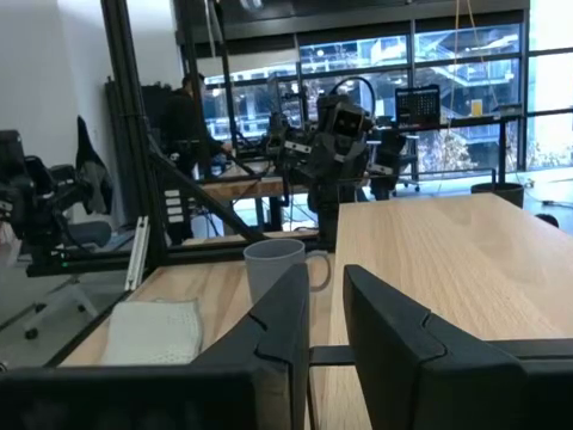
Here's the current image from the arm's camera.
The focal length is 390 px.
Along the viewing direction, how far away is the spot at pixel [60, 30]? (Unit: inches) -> 140.3in.
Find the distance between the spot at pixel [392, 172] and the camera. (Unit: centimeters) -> 60.6cm.
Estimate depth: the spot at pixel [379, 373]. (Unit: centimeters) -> 8.0cm.
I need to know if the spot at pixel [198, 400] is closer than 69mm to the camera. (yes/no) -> Yes.
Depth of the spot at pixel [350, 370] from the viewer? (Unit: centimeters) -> 17.8cm.
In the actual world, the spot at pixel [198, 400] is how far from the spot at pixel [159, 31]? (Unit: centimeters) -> 469.2cm.
